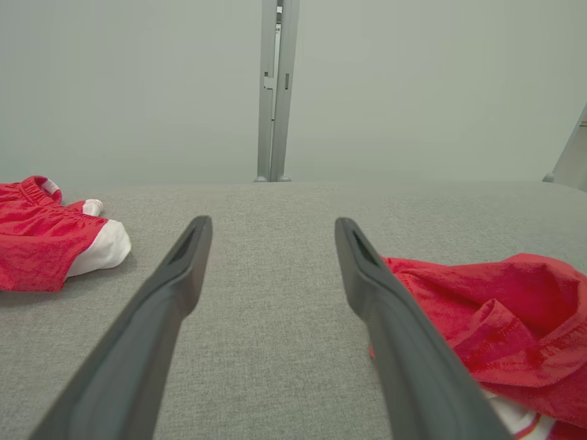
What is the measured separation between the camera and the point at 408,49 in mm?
717

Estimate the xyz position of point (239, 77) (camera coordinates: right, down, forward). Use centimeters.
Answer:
(-12.1, -32.4, 65.6)

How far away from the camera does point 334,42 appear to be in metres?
0.669

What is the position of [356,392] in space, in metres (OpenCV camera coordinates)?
(0.041, 0.113, 0.201)

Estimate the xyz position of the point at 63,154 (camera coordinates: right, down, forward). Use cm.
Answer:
(-53.1, -15.2, 62.9)

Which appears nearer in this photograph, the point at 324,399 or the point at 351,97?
the point at 324,399

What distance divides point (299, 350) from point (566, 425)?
0.544ft

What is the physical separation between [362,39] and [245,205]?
541 mm

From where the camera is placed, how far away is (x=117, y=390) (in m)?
0.052

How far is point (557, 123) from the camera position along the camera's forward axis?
94.6 cm

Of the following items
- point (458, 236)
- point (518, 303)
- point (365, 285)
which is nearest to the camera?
point (365, 285)

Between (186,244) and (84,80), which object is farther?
(84,80)

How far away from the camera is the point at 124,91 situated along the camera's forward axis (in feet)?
1.983

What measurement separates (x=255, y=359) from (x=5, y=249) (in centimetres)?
20.6

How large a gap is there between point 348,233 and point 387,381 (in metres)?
0.044

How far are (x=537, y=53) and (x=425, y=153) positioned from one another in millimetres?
375

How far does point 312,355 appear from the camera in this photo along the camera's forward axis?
217 mm

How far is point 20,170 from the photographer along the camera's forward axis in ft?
2.025

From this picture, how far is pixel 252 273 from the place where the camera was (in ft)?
0.905

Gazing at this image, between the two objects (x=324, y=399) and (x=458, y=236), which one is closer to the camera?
(x=324, y=399)

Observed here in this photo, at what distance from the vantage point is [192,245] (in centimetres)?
8.7

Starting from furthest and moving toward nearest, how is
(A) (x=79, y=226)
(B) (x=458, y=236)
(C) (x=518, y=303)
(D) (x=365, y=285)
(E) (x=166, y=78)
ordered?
(E) (x=166, y=78) → (B) (x=458, y=236) → (A) (x=79, y=226) → (C) (x=518, y=303) → (D) (x=365, y=285)

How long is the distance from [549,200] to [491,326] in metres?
0.444
